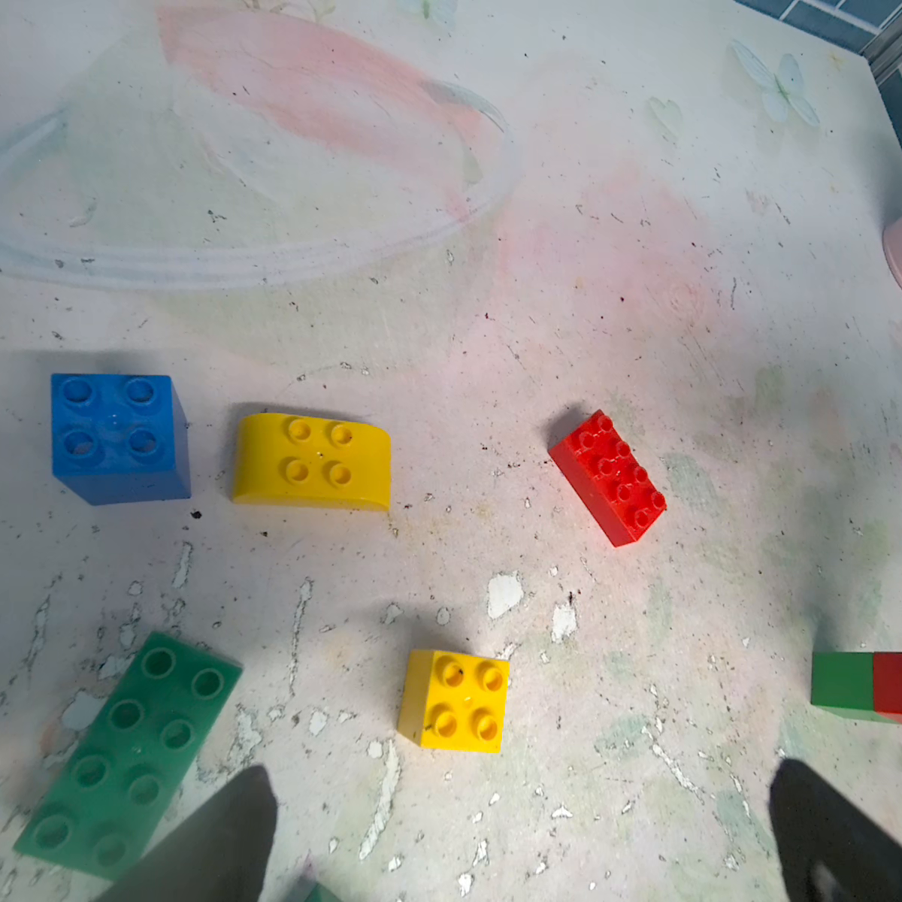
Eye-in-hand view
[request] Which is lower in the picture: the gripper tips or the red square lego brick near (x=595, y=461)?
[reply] The gripper tips
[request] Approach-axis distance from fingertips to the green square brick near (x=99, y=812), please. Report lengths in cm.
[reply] 3 centimeters
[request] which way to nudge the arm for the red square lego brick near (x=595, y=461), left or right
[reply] Right
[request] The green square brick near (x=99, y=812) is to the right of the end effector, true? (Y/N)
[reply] N
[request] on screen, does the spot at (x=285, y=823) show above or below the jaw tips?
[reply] Below
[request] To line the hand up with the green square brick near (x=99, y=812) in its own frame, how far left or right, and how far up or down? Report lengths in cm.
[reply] 13 centimeters to the left, then 6 centimeters down
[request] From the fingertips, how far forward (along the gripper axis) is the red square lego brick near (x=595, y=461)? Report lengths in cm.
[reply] 18 centimeters
